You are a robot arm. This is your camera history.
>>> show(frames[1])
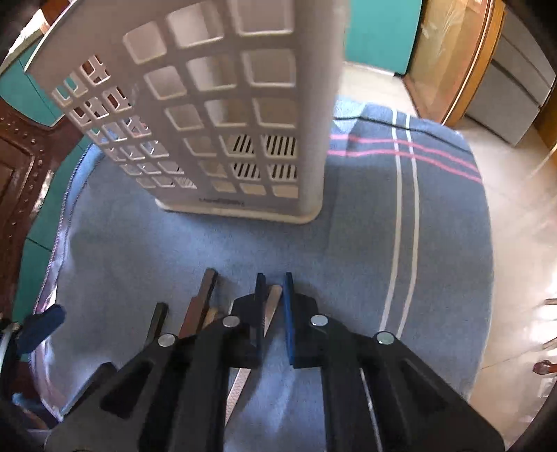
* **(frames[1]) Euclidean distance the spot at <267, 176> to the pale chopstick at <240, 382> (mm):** 119
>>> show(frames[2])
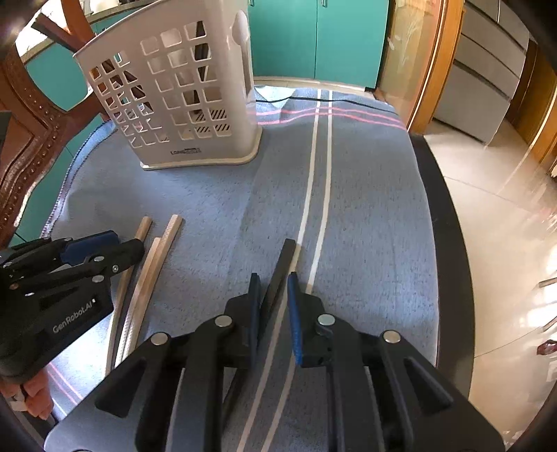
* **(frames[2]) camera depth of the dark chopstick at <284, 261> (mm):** 134
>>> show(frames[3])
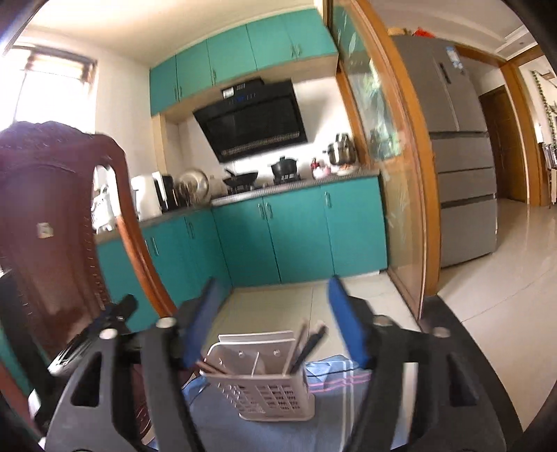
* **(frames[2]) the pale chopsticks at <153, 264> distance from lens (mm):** 135
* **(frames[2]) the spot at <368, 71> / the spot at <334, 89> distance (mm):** 283
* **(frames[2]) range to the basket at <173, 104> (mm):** 133
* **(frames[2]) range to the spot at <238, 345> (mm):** 67
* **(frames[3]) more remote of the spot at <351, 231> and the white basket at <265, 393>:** spot at <351, 231>
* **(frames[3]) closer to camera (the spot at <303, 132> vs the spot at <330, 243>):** spot at <330, 243>
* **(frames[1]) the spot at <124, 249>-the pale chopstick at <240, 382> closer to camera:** pale chopstick at <240, 382>
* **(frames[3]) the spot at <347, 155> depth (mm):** 1673
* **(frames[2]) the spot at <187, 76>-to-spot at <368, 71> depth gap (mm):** 919
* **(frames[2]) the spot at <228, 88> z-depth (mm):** 124
